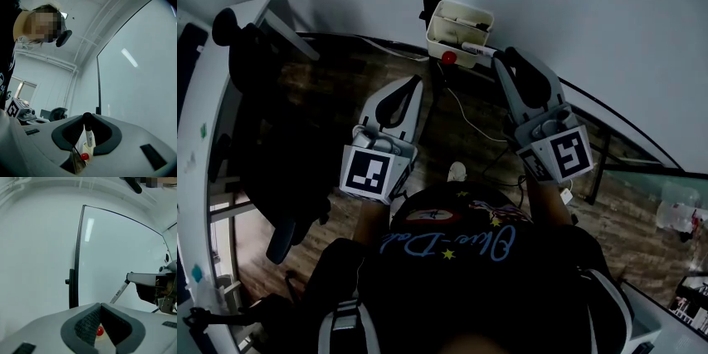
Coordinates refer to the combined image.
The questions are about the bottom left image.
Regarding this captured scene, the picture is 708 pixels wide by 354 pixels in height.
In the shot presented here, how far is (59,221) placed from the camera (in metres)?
0.405

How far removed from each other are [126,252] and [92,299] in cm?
34.2

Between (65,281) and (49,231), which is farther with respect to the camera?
(49,231)

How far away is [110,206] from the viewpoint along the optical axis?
1.026 meters

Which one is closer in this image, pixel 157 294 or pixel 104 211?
pixel 157 294

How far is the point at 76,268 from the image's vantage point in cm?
32.3

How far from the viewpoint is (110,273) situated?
335 mm

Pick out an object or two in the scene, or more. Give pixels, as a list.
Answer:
- marker (119, 293)

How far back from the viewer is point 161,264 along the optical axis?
425 millimetres

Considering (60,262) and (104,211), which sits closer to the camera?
(60,262)

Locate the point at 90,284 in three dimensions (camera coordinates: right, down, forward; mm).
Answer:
(7, 87, 309)

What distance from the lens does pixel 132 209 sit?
4.057ft

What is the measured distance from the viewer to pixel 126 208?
3.779 feet

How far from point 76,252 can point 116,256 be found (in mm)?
219

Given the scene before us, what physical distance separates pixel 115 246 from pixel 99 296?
11.82 inches

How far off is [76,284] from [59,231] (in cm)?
31.5

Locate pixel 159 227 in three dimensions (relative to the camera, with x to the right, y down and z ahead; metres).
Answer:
(1.595, -0.954, 0.964)

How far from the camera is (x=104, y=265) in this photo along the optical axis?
34.5 cm
